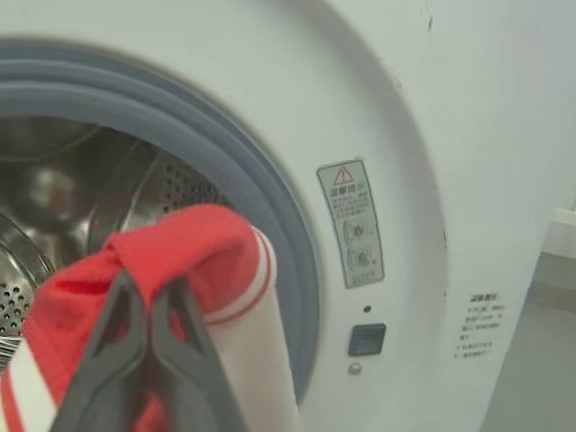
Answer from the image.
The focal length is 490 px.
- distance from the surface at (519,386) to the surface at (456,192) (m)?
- 1.025 m
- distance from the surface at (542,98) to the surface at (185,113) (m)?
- 0.190 m
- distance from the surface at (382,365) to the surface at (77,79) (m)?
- 0.264 m
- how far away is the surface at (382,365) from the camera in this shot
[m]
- 0.349 m
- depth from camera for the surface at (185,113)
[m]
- 0.242 m
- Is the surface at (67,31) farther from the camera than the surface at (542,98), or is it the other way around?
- The surface at (542,98)
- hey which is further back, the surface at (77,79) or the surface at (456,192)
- The surface at (456,192)
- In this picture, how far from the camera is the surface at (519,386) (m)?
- 1.166 m
